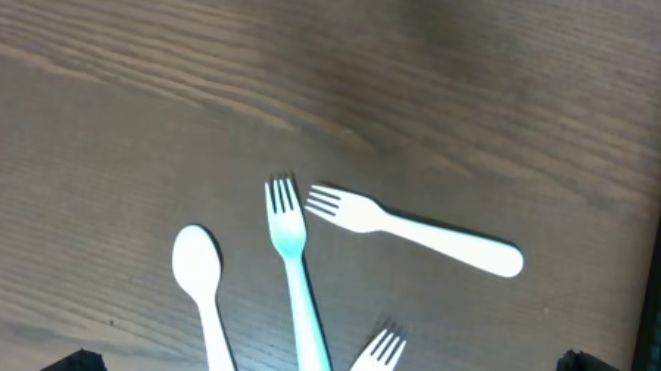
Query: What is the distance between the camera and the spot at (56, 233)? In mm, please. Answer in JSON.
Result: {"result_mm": 352}
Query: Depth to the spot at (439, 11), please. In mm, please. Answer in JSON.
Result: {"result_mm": 377}
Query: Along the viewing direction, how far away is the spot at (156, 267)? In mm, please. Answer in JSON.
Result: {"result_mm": 347}
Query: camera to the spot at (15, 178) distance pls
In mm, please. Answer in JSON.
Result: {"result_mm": 358}
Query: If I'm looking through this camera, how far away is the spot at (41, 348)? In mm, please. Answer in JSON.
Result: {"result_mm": 338}
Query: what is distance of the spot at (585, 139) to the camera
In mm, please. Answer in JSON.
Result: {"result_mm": 360}
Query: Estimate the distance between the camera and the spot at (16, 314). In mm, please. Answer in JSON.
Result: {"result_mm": 342}
